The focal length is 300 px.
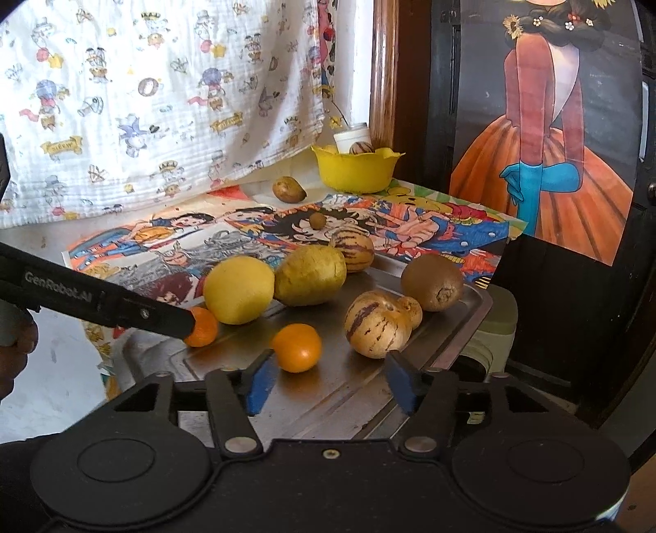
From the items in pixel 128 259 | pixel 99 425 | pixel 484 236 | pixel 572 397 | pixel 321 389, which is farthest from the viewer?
pixel 572 397

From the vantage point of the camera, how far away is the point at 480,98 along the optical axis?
0.71 meters

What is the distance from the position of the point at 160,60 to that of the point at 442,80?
797 millimetres

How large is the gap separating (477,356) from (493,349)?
5.2cm

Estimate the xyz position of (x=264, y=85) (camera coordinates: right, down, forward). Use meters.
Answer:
(-0.136, -0.403, 0.524)

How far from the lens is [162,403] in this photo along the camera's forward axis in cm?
6.7

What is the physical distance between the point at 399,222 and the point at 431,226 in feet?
0.18

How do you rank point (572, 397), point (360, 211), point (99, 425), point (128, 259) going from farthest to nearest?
point (572, 397) > point (360, 211) > point (128, 259) > point (99, 425)

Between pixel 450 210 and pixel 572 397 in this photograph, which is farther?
pixel 572 397

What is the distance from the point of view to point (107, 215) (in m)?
0.42

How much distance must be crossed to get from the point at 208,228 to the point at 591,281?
1.02 m

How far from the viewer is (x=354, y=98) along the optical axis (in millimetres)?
749

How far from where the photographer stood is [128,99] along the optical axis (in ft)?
1.11

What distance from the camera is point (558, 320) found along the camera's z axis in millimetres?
806

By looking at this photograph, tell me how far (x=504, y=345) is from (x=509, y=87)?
2.421 feet

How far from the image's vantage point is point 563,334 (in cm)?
80.7

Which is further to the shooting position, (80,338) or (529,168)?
(529,168)

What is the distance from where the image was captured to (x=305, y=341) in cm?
19.5

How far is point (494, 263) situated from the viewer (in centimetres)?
36.5

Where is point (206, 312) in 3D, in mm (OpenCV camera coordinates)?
(-97, 23, 223)

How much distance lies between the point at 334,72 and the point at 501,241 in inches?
24.29

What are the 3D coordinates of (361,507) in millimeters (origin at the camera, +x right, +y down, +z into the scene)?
(5, 37, 40)

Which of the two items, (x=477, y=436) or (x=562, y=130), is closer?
(x=477, y=436)
